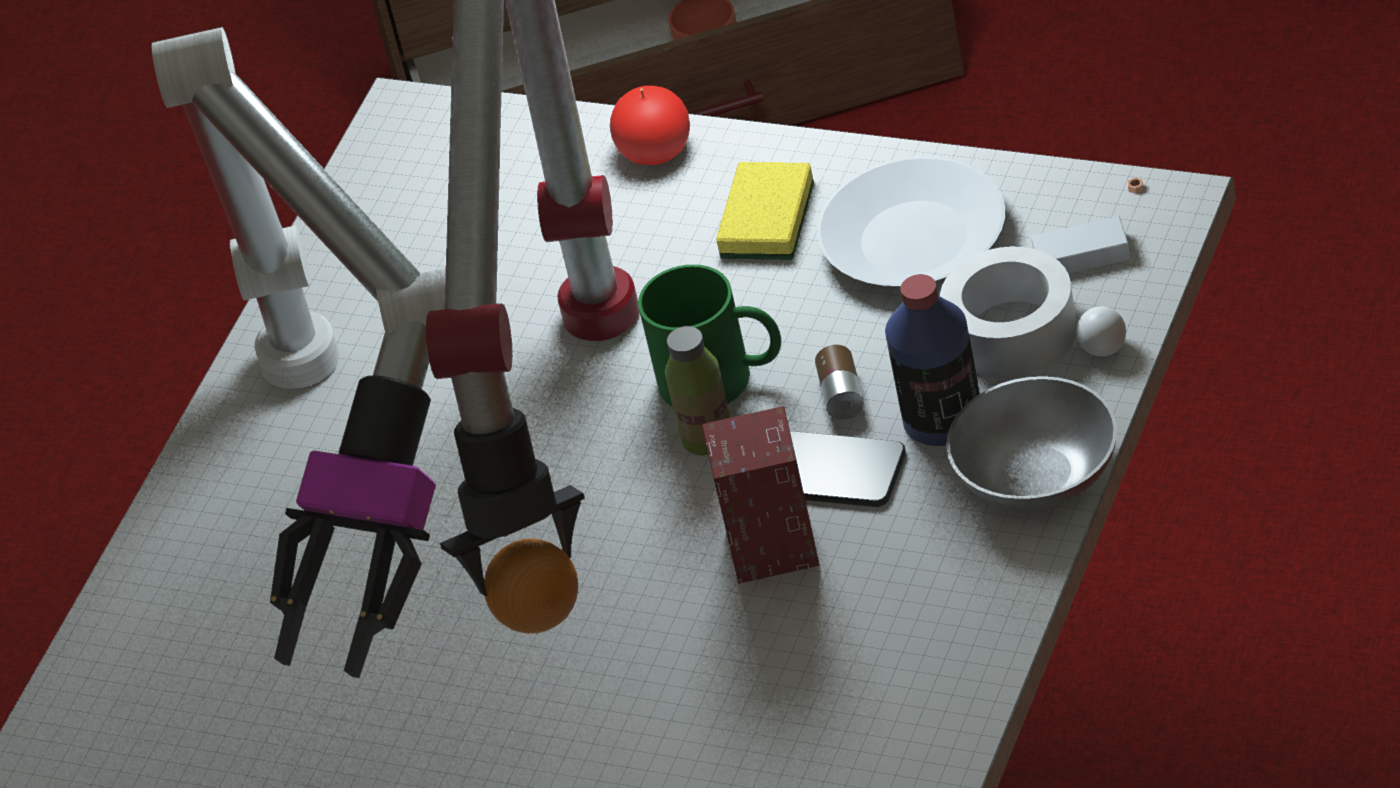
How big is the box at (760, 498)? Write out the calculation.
Actual span ~ 14.1 cm
Opposite edges: (742, 415), (778, 574)
Span in pixels = sqrt((778 - 742)**2 + (574 - 415)**2) = 163 px
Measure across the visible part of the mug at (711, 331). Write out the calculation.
Actual span ~ 12.3 cm
Opposite edges: (695, 264), (729, 402)
Span in pixels = sqrt((729 - 695)**2 + (402 - 264)**2) = 142 px
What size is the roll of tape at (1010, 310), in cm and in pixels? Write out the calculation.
Actual span ~ 9.9 cm
Opposite edges: (969, 330), (1070, 283)
Span in pixels = sqrt((1070 - 969)**2 + (330 - 283)**2) = 111 px
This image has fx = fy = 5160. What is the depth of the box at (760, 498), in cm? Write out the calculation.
Depth = focal length * actual span / span in pixels = 5160 * 14.1 / 163 = 446.4 cm
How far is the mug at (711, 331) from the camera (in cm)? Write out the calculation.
Depth = focal length * actual span / span in pixels = 5160 * 12.3 / 142 = 447.0 cm
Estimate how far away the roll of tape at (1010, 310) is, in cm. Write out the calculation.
Depth = focal length * actual span / span in pixels = 5160 * 9.9 / 111 = 460.2 cm
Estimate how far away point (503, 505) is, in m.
3.989
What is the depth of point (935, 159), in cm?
461.8
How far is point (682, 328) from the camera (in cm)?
437.7
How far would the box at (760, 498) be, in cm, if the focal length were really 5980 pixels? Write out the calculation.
Depth = focal length * actual span / span in pixels = 5980 * 14.1 / 163 = 517.3 cm
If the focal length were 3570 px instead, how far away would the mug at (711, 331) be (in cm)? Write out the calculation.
Depth = focal length * actual span / span in pixels = 3570 * 12.3 / 142 = 309.2 cm
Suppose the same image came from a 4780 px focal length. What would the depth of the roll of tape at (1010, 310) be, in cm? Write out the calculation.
Depth = focal length * actual span / span in pixels = 4780 * 9.9 / 111 = 426.3 cm
